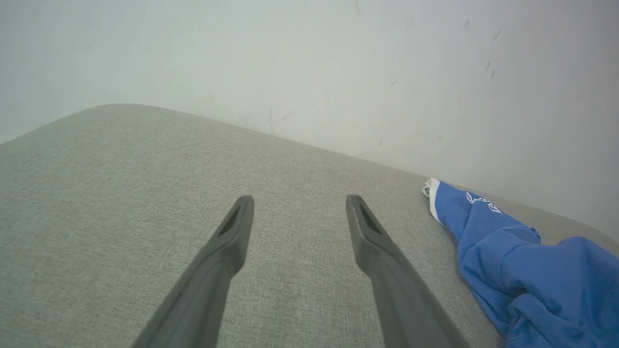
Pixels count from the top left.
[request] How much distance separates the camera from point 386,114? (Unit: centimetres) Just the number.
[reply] 52.9
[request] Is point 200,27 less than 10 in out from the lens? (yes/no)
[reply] no
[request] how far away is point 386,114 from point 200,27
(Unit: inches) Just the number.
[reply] 16.6
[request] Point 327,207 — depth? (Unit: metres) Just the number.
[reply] 0.268
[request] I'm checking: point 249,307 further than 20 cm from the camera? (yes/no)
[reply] no
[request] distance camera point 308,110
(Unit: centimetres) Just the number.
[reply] 54.1
